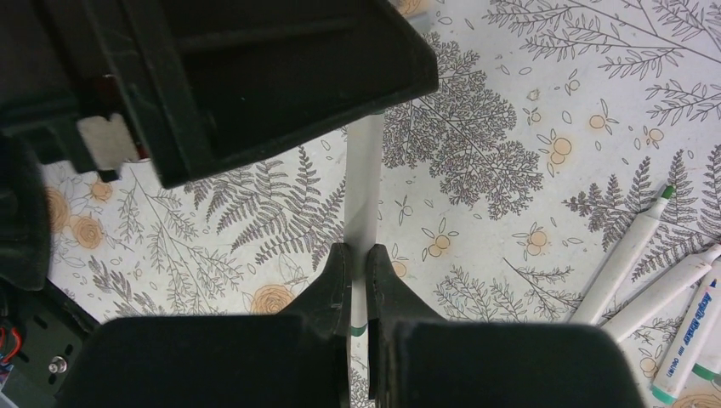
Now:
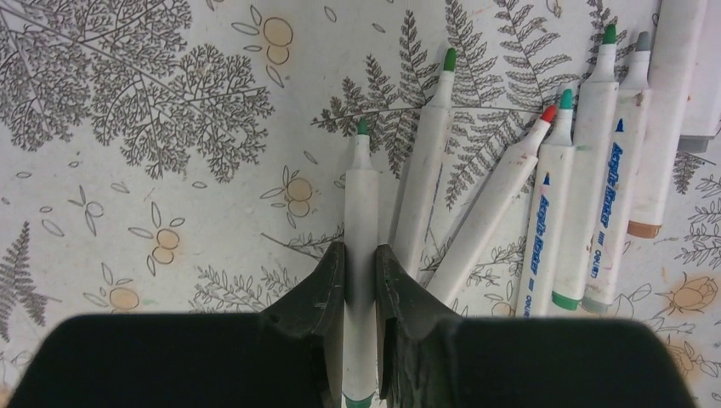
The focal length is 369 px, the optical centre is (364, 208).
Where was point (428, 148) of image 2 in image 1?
[639, 239]
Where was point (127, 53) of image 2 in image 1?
[469, 132]
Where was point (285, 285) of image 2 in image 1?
[503, 294]
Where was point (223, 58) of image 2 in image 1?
[524, 151]
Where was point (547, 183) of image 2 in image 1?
[713, 285]
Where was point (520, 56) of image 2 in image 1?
[714, 202]
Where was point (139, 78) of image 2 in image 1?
[470, 147]
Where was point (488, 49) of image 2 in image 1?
[692, 192]
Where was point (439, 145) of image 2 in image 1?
[646, 240]
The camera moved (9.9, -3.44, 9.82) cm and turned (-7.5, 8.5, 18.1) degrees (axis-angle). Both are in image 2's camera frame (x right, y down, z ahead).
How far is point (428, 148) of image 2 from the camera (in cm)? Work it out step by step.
Same point in image 1: (639, 239)
Lens distortion: small
Corrected for the turn = (639, 239) rotated by (7.5, -8.5, -18.1) degrees = (554, 119)
Disparity in x = 554 - 428 = 126 px
Pixels from centre = 554 - 364 = 190 px
Depth = (focal length * move right - pixels from centre * move ahead) / disparity = (369 * 9.9 - 190 * 9.82) / 126 = (3653.1 - 1865.8) / 126 = 1787.3 / 126 = 14.2 cm
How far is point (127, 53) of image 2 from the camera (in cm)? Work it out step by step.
Same point in image 1: (469, 132)
Lens distortion: small
Corrected for the turn = (469, 132) rotated by (7.5, -8.5, -18.1) degrees = (379, 62)
Disparity in x = 379 - 127 = 252 px
Pixels from centre = 379 - 364 = 15 px
Depth = (focal length * move right - pixels from centre * move ahead) / disparity = (369 * 9.9 - 15 * 9.82) / 252 = (3653.1 - 147.3) / 252 = 3505.8 / 252 = 13.9 cm
